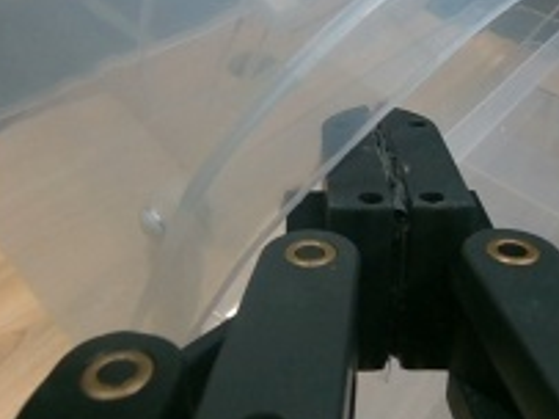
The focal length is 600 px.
Tell me how far into the scene the point at (139, 351) sits, measured from the camera. -> roughly 0.064 metres
How much distance separates the camera from the point at (337, 45)? -> roughly 0.093 metres
distance the point at (406, 351) and the point at (513, 304) -> roughly 0.027 metres
